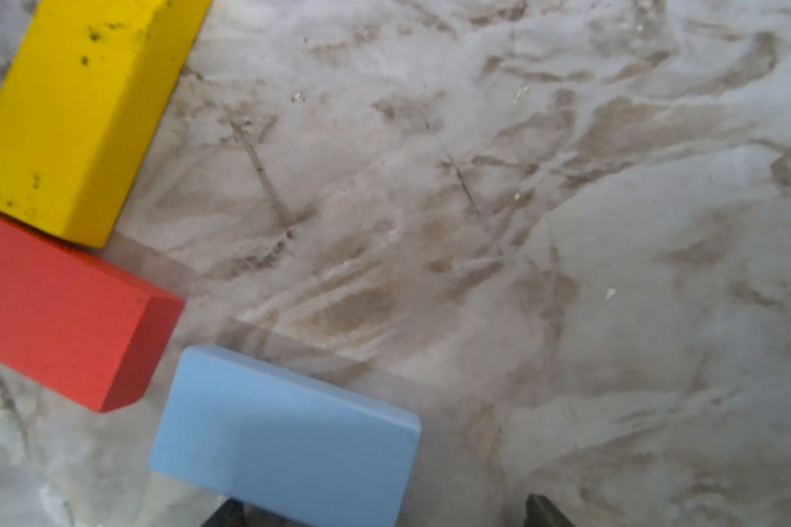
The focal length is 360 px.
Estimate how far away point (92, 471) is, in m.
0.10
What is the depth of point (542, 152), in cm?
10.2
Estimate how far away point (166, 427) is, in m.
0.08
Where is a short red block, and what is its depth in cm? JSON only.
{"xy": [56, 313], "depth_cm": 8.6}
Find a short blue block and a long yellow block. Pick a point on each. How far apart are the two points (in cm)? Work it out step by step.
Short blue block: at (265, 435), depth ≈ 8.4 cm
Long yellow block: at (73, 118), depth ≈ 8.8 cm
Offset in the image plane ≈ 8.7 cm
Depth offset = 8.8 − 8.4 = 0.4 cm
Straight-line distance = √(offset in the image plane² + depth offset²) = √(8.7² + 0.4²) = 8.7 cm
